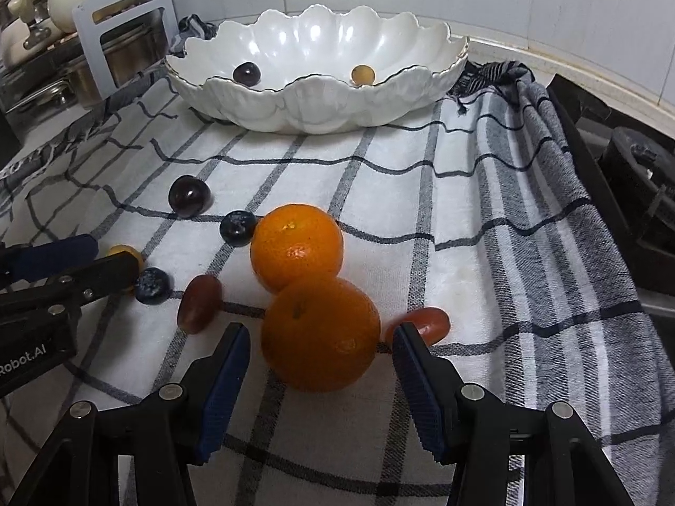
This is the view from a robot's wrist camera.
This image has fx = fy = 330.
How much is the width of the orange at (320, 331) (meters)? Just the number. 0.044
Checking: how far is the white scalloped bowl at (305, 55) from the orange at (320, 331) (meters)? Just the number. 0.355
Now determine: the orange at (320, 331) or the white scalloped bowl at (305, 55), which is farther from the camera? white scalloped bowl
